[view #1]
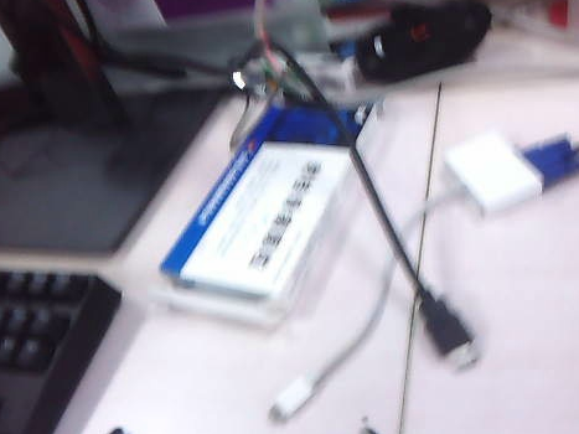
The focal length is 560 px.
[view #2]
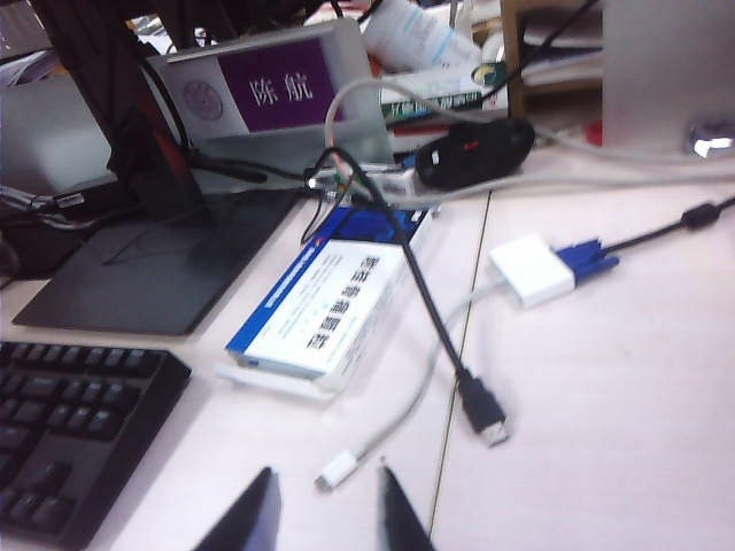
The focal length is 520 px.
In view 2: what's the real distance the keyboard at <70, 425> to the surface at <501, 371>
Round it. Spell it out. twenty-nine centimetres
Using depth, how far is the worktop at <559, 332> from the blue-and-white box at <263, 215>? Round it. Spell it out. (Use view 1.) twenty centimetres
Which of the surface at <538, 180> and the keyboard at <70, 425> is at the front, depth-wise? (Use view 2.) the keyboard at <70, 425>
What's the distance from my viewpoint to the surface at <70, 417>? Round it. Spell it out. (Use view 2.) thirty-six centimetres
